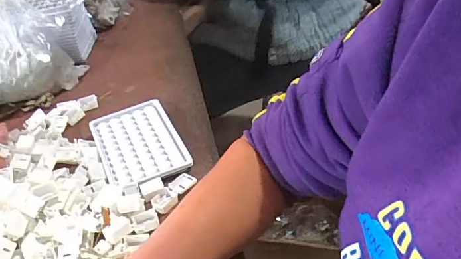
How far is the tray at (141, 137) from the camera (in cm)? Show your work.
Edges: (102, 165), (181, 138)
Physical size ≈ 10.0 cm
Apparent size = √((181 - 102)² + (165 - 138)²) = 83 px
Focal length ≈ 410 px
Depth = focal length · physical size / apparent size = 410 · 10.0 / 83 = 49.4 cm
